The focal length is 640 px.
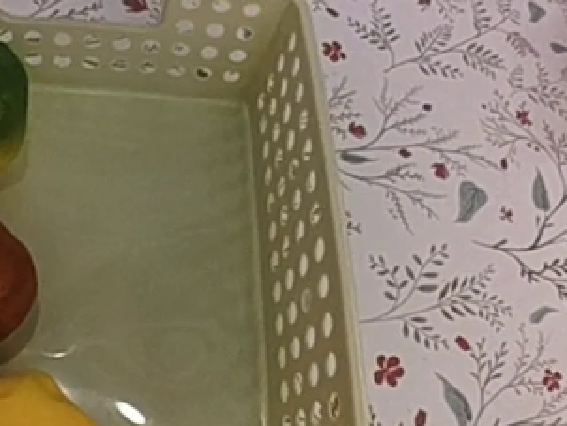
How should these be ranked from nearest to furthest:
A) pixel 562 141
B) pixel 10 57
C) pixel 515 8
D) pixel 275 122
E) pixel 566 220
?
pixel 10 57 < pixel 275 122 < pixel 566 220 < pixel 562 141 < pixel 515 8

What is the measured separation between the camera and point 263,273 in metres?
0.299

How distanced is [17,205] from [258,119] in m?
0.129

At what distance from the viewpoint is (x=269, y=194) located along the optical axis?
0.991ft

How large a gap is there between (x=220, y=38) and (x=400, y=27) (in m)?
0.172

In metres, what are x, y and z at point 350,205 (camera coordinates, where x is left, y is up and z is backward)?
(-0.036, 0.004, -0.344)

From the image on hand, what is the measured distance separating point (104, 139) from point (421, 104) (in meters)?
0.200

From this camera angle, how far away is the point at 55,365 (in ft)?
0.838

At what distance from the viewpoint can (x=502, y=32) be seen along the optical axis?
0.464 metres

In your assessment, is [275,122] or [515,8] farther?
[515,8]

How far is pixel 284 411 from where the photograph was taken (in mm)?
257

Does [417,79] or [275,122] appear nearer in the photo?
[275,122]

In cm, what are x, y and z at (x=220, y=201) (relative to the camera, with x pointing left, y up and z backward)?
(3.1, 0.6, -31.8)

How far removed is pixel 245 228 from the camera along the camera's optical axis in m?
0.315

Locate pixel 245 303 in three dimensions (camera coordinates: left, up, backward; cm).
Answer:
(1.8, -4.2, -29.7)

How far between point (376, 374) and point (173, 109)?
17.2 cm

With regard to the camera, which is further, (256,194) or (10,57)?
(256,194)

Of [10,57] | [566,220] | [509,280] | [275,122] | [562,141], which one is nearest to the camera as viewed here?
[10,57]

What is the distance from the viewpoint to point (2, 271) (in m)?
0.225

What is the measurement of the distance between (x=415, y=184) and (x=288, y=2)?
134 mm

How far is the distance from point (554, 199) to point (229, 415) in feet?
0.837

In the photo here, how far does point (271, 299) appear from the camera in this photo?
28.6 cm

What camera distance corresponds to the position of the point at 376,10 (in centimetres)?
42.9
